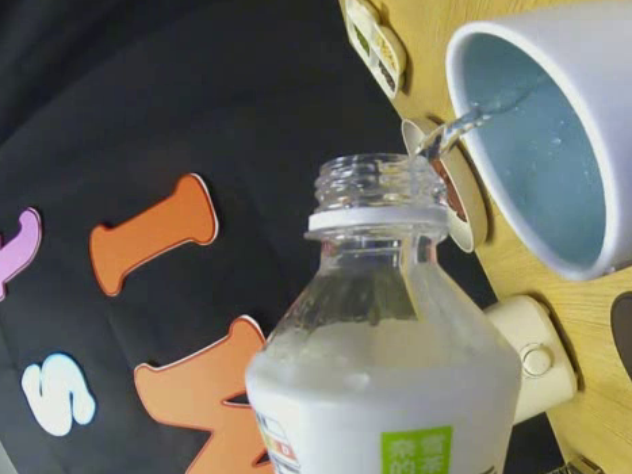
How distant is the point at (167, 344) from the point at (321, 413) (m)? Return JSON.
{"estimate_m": 0.742}
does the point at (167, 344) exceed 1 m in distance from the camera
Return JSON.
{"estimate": false}
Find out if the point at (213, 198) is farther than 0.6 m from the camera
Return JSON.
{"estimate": true}
